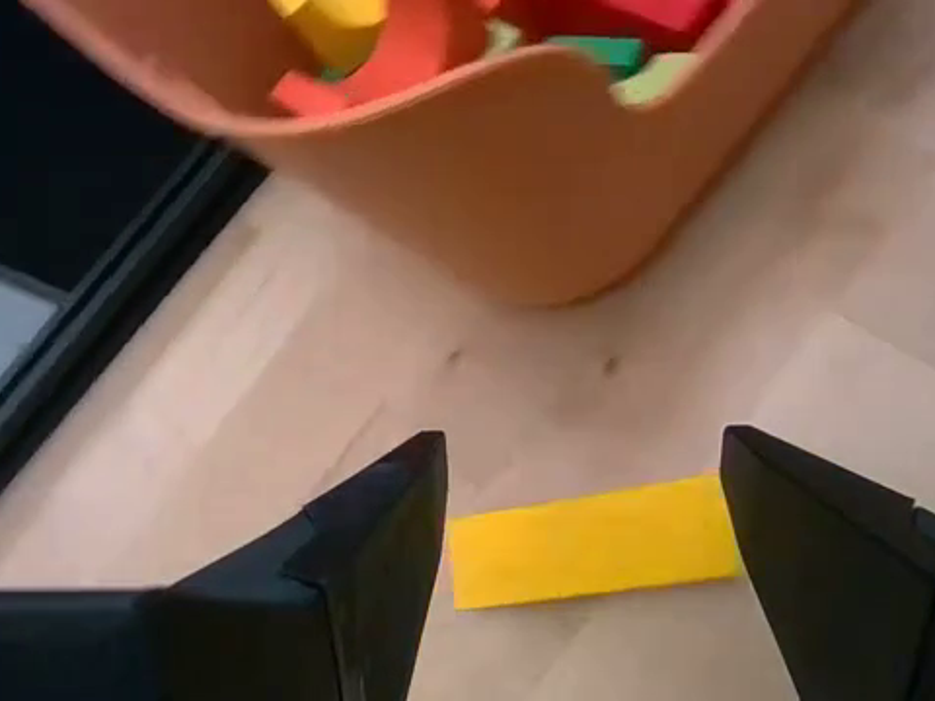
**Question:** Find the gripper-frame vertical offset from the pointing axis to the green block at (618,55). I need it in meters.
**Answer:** Up: 0.075 m

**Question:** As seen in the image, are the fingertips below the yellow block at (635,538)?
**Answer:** No

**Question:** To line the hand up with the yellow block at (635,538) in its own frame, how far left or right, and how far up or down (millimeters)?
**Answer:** Right: 19 mm, down: 42 mm

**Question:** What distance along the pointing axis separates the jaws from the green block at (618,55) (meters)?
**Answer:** Around 0.103 m

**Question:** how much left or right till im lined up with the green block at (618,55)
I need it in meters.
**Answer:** Right: 0.017 m

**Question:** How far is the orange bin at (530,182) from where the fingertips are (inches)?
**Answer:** Around 2.1 in

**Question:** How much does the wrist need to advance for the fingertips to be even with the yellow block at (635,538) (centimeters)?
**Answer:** Around 3.7 cm

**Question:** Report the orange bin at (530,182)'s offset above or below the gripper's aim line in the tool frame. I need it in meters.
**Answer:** Up: 0.046 m

